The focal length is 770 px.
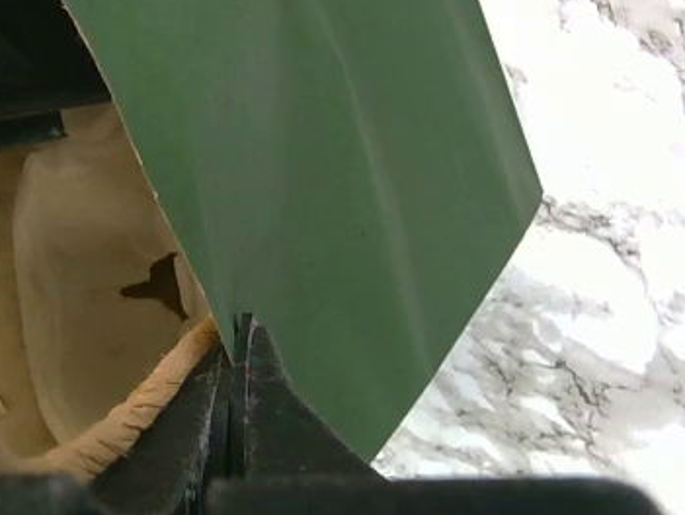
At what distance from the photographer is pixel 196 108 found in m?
0.14

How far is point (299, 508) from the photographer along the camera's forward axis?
34mm

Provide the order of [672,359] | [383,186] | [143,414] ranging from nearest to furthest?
1. [143,414]
2. [383,186]
3. [672,359]

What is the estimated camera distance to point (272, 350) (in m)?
0.13

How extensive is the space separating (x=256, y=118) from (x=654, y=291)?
0.983ft

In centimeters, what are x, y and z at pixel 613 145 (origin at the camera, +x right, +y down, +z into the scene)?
(13.7, -5.7, 40.0)

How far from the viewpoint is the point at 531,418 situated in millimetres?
399

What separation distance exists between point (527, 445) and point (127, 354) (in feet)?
0.75

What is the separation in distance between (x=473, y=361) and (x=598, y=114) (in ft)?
0.46

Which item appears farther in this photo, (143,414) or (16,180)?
(16,180)

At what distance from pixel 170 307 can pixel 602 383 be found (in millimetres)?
242

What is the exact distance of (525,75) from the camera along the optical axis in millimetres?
401

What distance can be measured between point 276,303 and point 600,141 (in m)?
0.29

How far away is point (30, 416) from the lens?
0.25 metres

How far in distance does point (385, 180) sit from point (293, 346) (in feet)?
0.20

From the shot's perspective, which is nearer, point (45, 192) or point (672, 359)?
point (45, 192)

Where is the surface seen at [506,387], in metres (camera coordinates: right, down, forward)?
(0.082, 0.066, 0.400)

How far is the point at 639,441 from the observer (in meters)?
0.40

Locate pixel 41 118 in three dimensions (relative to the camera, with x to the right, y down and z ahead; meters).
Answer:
(-0.084, -0.039, 0.206)

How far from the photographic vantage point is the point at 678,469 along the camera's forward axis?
0.40m

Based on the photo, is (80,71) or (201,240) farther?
(80,71)

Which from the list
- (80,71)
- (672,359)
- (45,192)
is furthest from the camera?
(672,359)

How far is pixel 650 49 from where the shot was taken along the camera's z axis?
400 millimetres
